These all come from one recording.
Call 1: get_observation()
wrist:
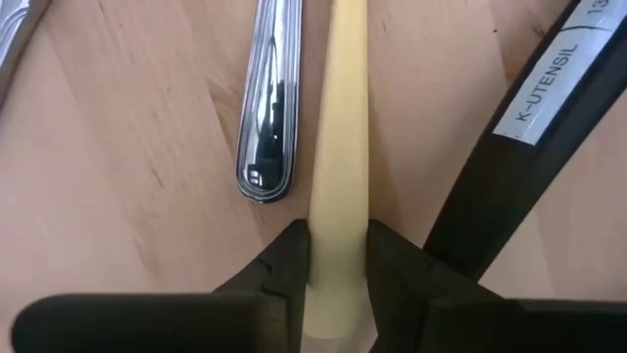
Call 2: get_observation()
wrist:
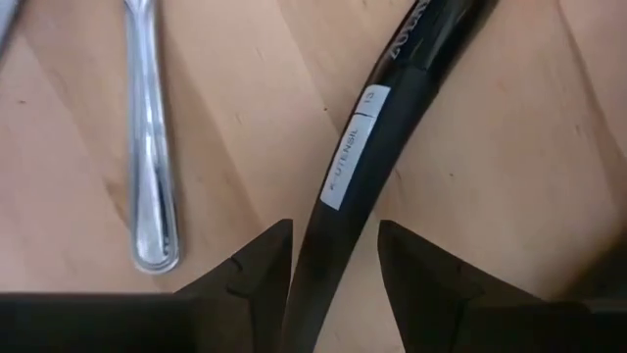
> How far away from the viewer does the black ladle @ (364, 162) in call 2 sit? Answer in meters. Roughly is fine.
I'd say 0.09 meters.
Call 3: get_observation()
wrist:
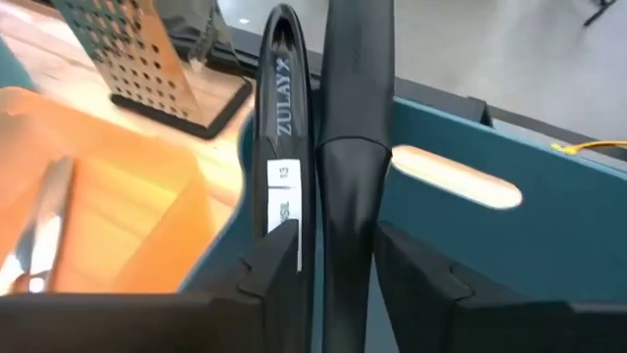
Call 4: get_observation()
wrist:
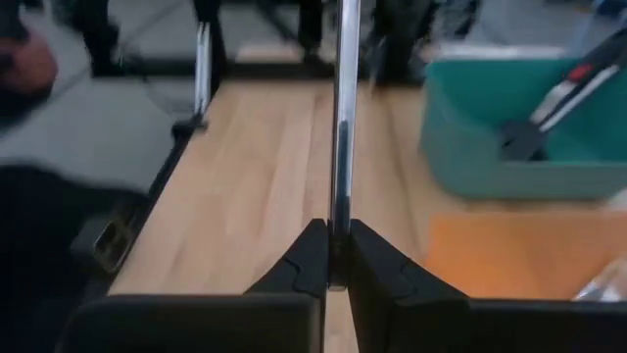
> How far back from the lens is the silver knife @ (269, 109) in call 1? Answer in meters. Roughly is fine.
The camera is 0.10 meters from the silver knife @ (269, 109) in call 1.
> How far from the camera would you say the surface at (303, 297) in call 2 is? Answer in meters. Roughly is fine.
I'd estimate 0.10 meters.
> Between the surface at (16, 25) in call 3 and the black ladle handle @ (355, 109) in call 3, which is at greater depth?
My answer is the surface at (16, 25) in call 3.
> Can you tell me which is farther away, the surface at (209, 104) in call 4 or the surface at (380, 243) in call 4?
It would be the surface at (209, 104) in call 4.
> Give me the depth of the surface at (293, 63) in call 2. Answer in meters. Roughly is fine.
It's 0.12 meters away.
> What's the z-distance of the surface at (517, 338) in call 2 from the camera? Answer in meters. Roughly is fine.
Around 0.05 meters.
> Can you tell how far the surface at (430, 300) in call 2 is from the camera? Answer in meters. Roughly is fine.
Maybe 0.07 meters.
